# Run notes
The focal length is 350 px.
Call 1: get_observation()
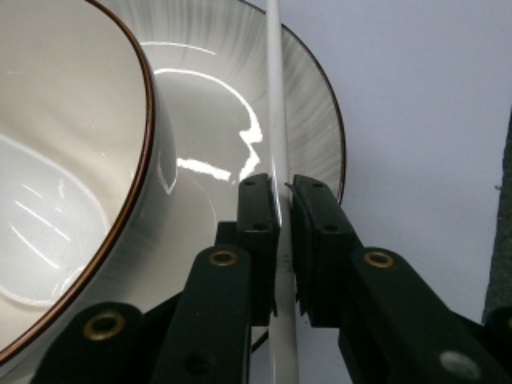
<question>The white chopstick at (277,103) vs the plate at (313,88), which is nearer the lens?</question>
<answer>white chopstick</answer>
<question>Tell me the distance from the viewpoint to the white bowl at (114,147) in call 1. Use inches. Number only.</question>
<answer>5.3</answer>
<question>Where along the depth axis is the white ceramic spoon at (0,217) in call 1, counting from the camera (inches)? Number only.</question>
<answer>4.4</answer>
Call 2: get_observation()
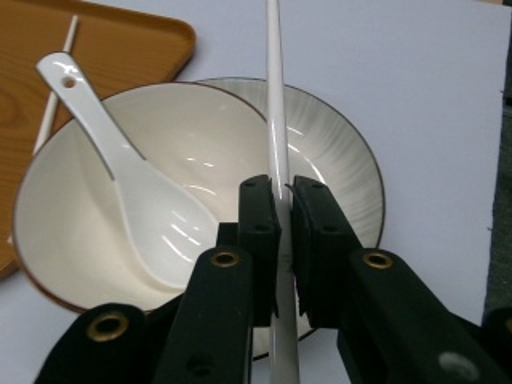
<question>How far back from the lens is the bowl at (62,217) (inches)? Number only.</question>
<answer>6.5</answer>
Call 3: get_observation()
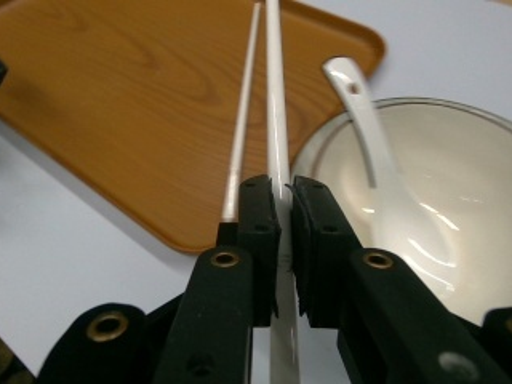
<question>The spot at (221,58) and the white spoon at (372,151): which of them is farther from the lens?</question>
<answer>spot at (221,58)</answer>
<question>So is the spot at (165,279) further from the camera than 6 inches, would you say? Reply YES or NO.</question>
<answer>YES</answer>
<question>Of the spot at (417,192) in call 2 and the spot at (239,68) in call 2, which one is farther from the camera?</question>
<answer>spot at (239,68) in call 2</answer>
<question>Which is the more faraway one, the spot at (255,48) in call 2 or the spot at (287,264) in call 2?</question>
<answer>spot at (255,48) in call 2</answer>
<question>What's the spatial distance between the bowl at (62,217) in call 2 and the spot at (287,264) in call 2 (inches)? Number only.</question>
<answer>4.9</answer>
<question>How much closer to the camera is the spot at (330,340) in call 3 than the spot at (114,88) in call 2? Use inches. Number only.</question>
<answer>3.5</answer>
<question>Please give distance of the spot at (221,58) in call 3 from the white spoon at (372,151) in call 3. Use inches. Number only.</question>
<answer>7.6</answer>
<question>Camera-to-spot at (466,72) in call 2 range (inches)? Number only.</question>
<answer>10.9</answer>
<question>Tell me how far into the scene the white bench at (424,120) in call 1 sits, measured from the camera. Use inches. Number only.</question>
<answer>6.3</answer>
